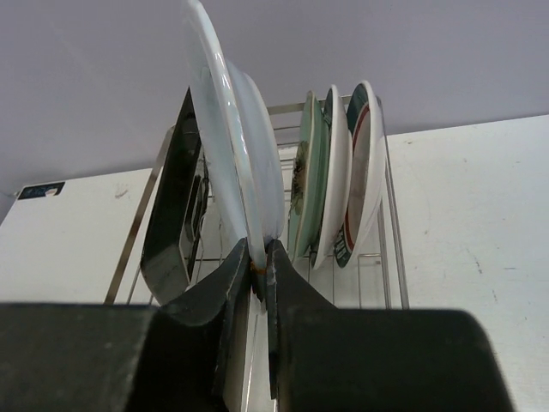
From the camera, how far is the surface at (453,172)? Reply in plain English.
=> The surface at (453,172) lies at roughly 467 mm from the camera.
What's the depth of the surface at (45,103) in this frame? Reply in plain English.
=> The surface at (45,103) lies at roughly 533 mm from the camera.
From this vantage point, how far off is the surface at (214,140)? Reply in plain English.
=> The surface at (214,140) sits 187 mm from the camera.
Is the surface at (425,111) out past 1100 mm from the camera?
=> No.
